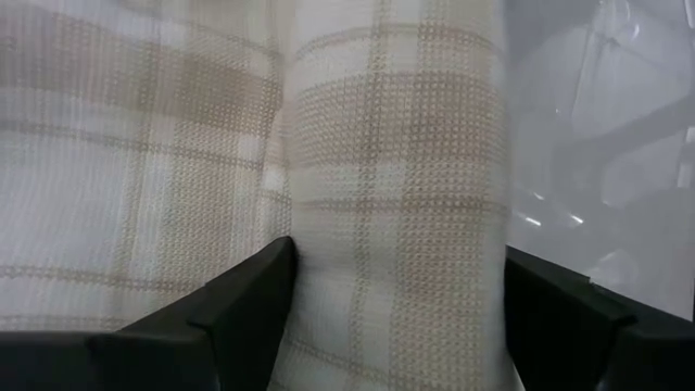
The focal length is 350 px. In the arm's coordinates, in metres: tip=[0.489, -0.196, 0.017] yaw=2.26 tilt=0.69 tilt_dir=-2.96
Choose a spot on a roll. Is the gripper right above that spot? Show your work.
Roll: at (402, 218)
Going straight down, the gripper lands at: (383, 260)
Gap right in the picture ≈ -0.009 m, ignoring height (the point only appears right of the landing spot because of the viewpoint)
Gap up in the picture ≈ 0.008 m
Picture right, in the arm's axes = (cos(yaw), sin(yaw)) = (cos(2.26), sin(2.26)) = (-0.636, 0.772)
Picture up, in the arm's axes = (-sin(yaw), cos(yaw)) = (-0.772, -0.636)
Move = gap right × picture right + gap up × picture up = -0.009 × (-0.636, 0.772) + 0.008 × (-0.772, -0.636) = (0.000, -0.012) m
New position = tip + move = (0.489, -0.196) + (0.000, -0.012) = (0.489, -0.208) m
Length of the move = √(0.000² + (-0.012)²) = 0.012 m
Lined up (within 0.02 m)? 0.012 < 0.02, so yes
